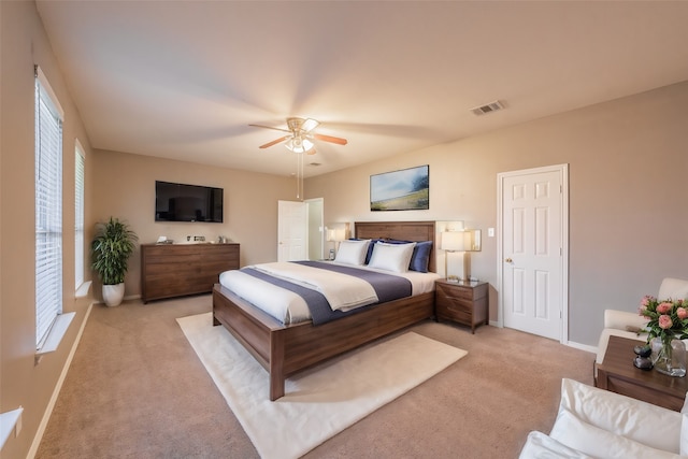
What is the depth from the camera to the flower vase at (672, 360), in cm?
158.6
